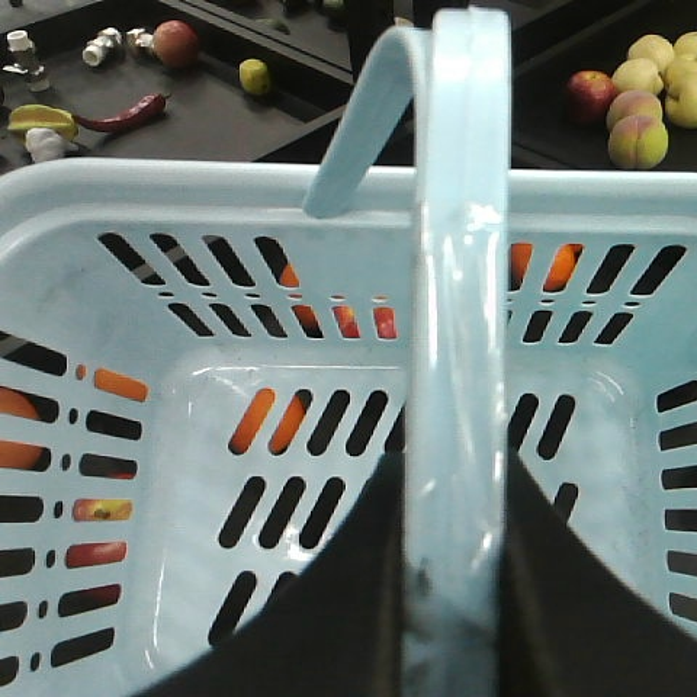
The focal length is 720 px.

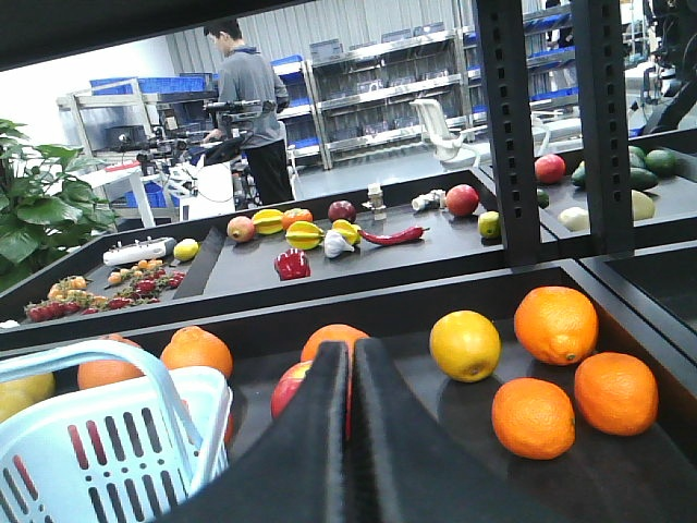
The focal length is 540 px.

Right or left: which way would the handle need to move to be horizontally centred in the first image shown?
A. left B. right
A
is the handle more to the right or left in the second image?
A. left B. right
A
